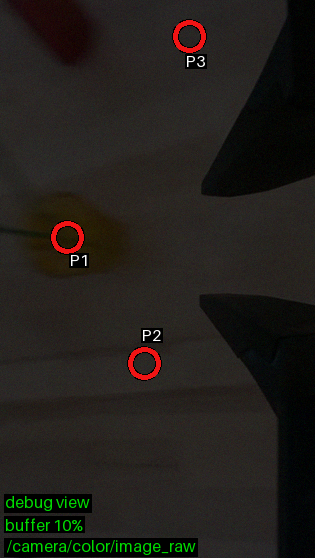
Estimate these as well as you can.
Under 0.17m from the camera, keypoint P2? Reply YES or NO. NO
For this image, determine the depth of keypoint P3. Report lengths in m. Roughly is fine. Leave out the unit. 0.31
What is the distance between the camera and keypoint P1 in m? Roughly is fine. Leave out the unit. 0.24
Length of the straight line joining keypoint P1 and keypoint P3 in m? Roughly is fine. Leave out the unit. 0.24
